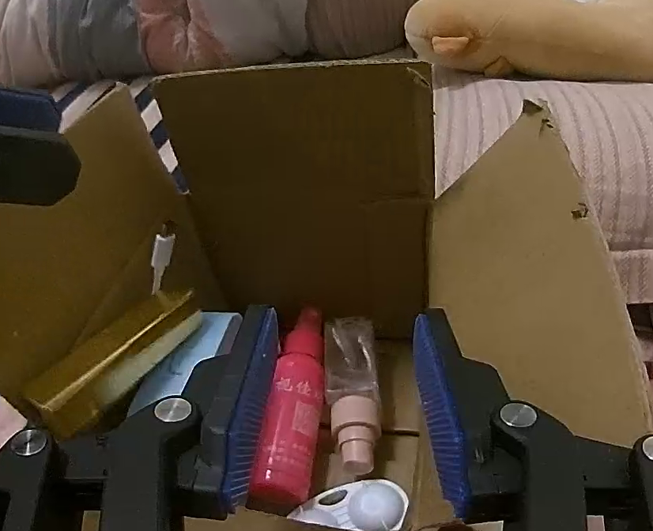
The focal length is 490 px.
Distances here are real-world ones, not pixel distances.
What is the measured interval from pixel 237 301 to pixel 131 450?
235mm

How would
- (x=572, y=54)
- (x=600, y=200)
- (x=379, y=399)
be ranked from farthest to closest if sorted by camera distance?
(x=572, y=54)
(x=600, y=200)
(x=379, y=399)

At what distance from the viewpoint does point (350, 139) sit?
0.210m

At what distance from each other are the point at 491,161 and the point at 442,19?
0.286m

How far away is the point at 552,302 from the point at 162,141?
1.609 feet

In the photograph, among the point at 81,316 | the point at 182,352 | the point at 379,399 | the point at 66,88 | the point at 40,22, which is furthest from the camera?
the point at 66,88

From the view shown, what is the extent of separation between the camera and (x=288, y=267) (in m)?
0.273

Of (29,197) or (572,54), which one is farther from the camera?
(572,54)

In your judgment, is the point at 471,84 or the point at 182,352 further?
the point at 471,84

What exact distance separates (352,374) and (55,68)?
669mm

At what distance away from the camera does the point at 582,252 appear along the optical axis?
117 millimetres

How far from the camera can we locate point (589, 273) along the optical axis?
0.364 ft

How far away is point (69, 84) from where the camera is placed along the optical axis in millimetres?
663

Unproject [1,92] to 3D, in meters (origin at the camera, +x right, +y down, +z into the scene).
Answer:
(-0.092, -0.045, 0.107)

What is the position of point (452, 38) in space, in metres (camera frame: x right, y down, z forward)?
(0.113, -0.200, 0.389)

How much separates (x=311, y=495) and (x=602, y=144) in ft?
0.904

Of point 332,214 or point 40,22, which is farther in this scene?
point 40,22

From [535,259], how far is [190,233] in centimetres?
19.1

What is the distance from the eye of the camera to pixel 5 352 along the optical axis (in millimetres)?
145

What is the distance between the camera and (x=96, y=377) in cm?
16.7

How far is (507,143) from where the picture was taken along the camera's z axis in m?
0.176

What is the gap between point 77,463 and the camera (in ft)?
0.236

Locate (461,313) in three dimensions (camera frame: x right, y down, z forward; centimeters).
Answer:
(4.4, 1.6, 15.5)
